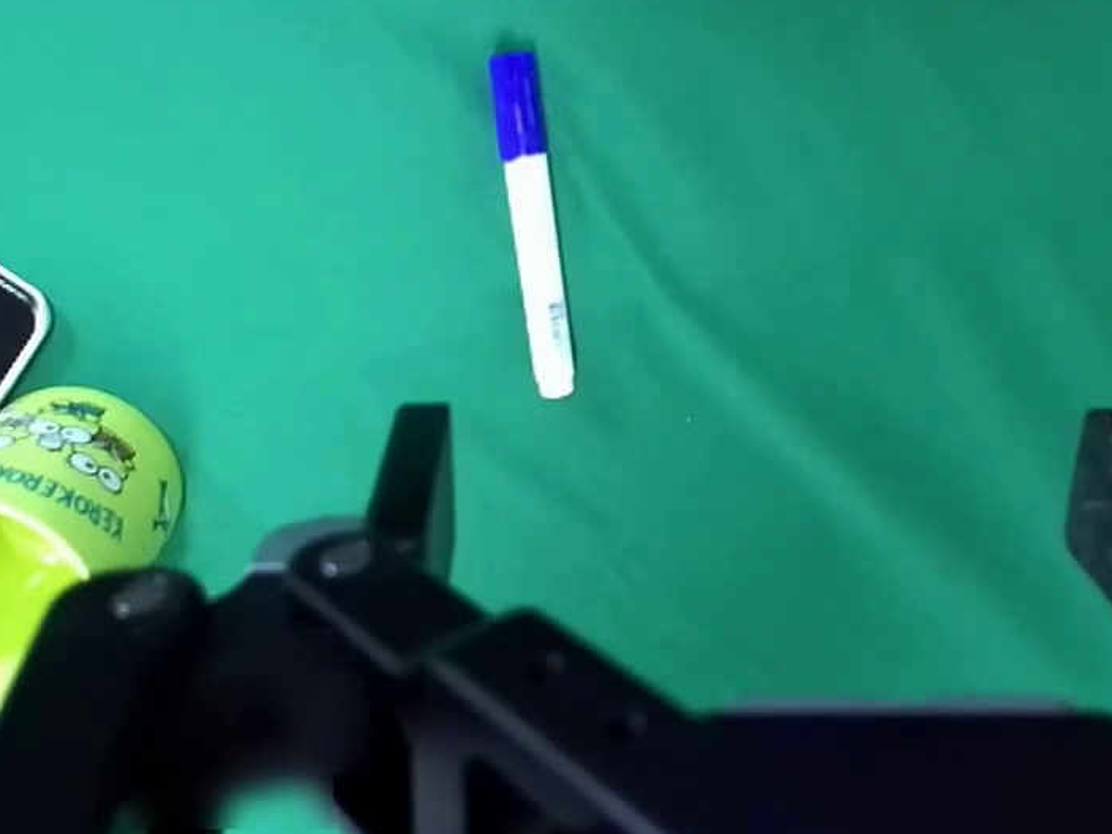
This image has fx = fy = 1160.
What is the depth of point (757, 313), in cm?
45.4
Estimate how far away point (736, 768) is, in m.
0.078
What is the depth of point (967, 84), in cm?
42.6
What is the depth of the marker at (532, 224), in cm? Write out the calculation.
True span: about 13.4 cm
Endpoints: (511, 53), (554, 399)
Span in pixels = sqrt((554 - 511)^2 + (399 - 53)^2) = 349 px
Distance from the camera = focal length * true span / span in pixels = 1160 * 13.4 / 349 = 44.5 cm
